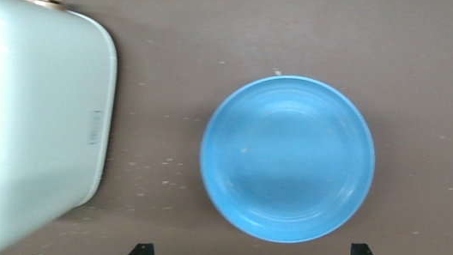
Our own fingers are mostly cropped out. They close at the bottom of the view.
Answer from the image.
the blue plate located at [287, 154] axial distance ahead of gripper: 9 inches
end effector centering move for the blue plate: Right 1 inch, up 0 inches
